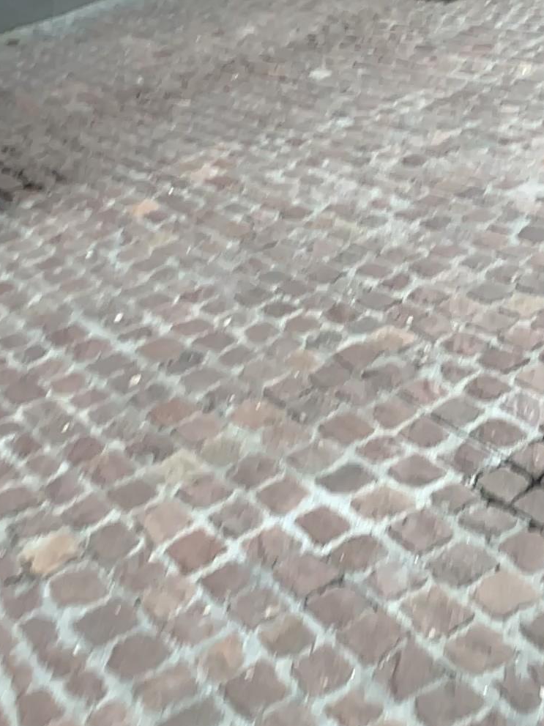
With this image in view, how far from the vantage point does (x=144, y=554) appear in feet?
7.38

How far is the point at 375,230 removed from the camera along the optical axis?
3379 millimetres

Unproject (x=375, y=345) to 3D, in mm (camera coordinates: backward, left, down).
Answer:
(-2810, -248, -42)

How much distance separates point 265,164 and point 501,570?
2.23 m

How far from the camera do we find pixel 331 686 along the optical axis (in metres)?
1.90

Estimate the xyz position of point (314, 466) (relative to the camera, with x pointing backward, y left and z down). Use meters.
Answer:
(-2.42, -0.09, 0.21)

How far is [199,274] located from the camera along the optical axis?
331cm

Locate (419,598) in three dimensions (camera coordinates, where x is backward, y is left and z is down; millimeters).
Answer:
(-2044, -253, 401)

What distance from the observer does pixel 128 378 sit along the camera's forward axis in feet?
9.32

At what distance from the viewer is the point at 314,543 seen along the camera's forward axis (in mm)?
2205

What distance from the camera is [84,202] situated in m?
3.96

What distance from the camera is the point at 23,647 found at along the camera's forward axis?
2.08 metres

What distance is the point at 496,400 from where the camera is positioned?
8.33ft
